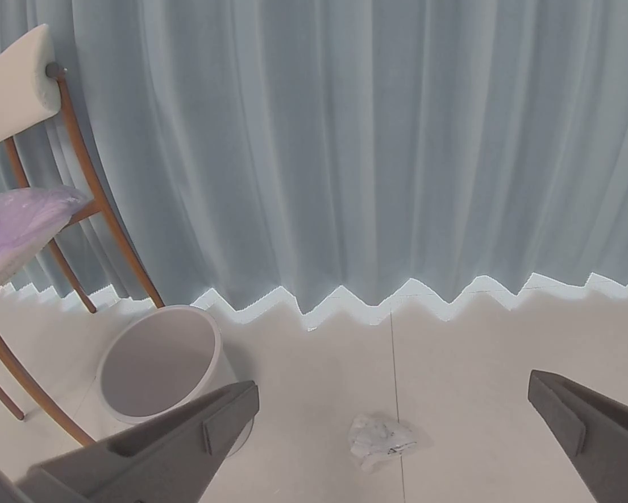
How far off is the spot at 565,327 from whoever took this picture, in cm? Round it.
54
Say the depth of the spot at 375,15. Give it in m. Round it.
0.38
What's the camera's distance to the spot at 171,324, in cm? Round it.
56
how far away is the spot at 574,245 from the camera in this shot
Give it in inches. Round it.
21
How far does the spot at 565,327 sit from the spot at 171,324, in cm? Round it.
89
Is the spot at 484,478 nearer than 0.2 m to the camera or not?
no
